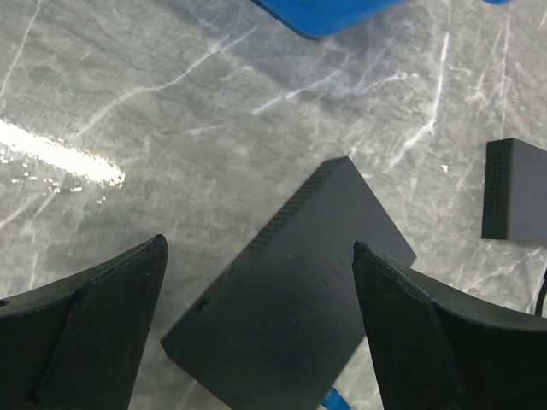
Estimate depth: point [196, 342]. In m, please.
0.171 metres.
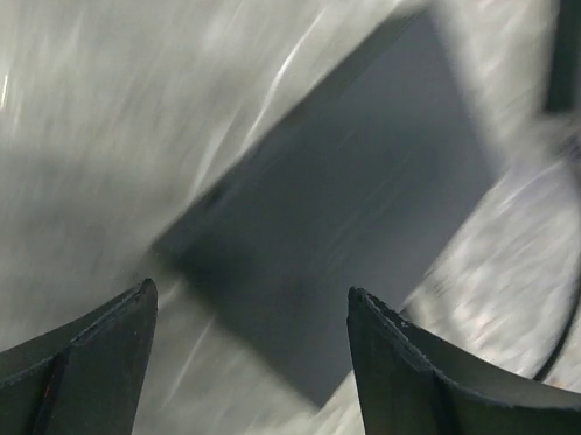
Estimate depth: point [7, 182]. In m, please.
0.137 metres.
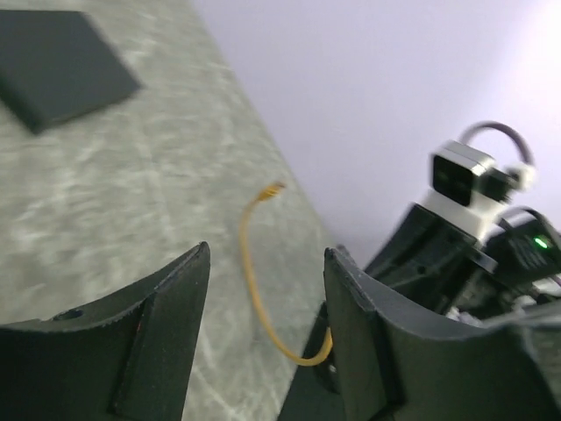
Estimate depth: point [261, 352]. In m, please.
0.413 metres.
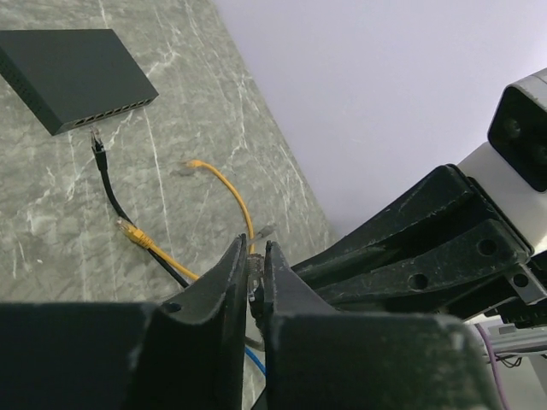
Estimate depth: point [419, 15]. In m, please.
0.629 metres.
